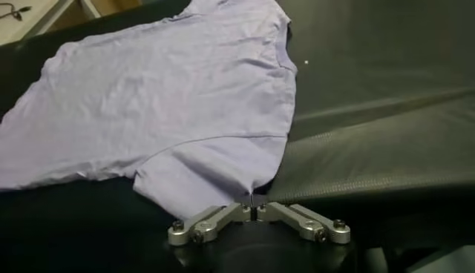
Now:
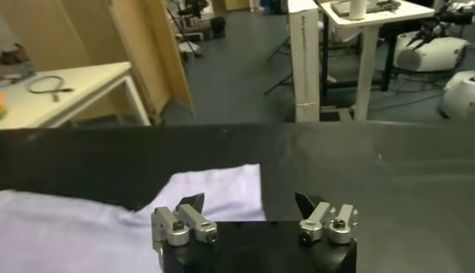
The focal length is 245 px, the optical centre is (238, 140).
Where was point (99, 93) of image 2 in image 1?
[59, 10]
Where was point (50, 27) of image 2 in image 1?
out of view
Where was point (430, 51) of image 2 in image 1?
out of view
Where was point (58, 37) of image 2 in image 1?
out of view
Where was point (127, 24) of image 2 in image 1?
out of view
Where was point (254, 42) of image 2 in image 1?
out of view
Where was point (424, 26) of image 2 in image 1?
out of view
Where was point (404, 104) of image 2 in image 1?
out of view
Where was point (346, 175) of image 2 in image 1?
out of view
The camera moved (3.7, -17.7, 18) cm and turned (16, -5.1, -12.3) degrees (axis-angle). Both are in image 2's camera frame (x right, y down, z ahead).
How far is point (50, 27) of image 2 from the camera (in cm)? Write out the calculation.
In image 1: out of view, so can't triangulate
Estimated depth ≈ 198.4 cm
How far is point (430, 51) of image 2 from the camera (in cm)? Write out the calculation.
In image 1: out of view, so can't triangulate
Estimated depth ≈ 211.8 cm
